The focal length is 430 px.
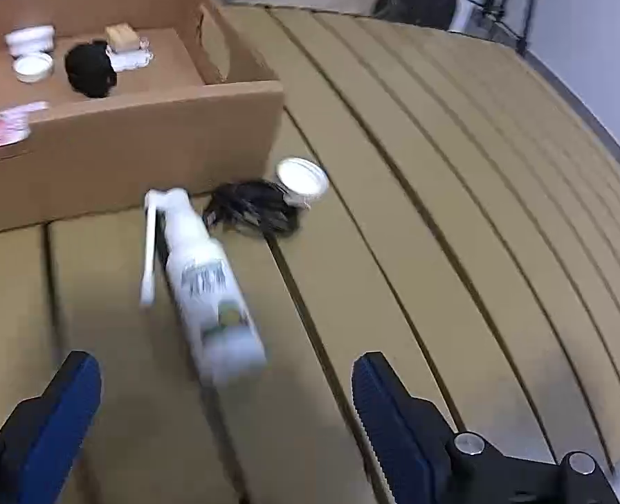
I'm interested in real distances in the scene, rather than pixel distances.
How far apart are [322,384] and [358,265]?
75mm

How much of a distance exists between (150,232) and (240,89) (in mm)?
80

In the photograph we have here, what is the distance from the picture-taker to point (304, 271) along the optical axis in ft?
0.751

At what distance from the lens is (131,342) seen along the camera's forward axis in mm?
175

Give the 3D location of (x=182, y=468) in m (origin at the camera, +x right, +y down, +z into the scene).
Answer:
(-0.048, 0.089, 0.152)

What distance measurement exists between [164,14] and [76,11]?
0.257ft

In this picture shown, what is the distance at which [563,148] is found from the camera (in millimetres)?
447

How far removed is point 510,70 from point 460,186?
13.93 inches

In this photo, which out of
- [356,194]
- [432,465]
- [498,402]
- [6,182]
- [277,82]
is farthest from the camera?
[356,194]

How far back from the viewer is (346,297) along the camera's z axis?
22.7 centimetres

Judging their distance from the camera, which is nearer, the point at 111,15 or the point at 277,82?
the point at 277,82

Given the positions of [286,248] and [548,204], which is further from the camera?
[548,204]

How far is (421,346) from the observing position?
22.5 cm

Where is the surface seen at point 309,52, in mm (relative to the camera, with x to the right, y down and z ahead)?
(6, -188, 374)

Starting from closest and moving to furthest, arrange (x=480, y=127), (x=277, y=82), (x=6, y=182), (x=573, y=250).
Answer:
(x=6, y=182), (x=277, y=82), (x=573, y=250), (x=480, y=127)

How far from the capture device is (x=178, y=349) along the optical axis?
18.0cm

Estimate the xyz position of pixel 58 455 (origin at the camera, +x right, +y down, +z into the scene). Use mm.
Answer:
(-50, 43, 70)

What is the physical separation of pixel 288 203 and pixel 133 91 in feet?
0.462

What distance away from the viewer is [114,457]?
0.145 metres

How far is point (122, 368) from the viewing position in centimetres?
16.7

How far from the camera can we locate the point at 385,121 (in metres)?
0.339

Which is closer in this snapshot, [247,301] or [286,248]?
[247,301]

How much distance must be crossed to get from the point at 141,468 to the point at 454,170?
30.4 centimetres
